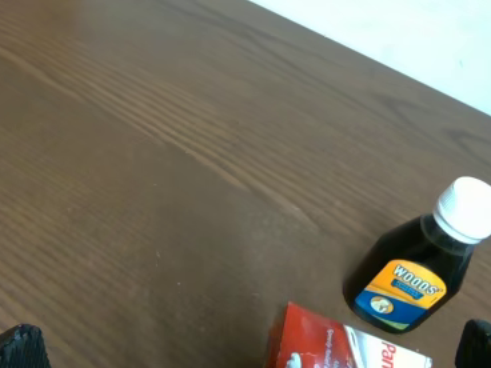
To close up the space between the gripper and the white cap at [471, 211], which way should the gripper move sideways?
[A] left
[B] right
[B] right
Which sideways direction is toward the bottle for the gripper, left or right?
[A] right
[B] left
[A] right
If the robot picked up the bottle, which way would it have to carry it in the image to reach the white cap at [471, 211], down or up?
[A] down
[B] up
[B] up
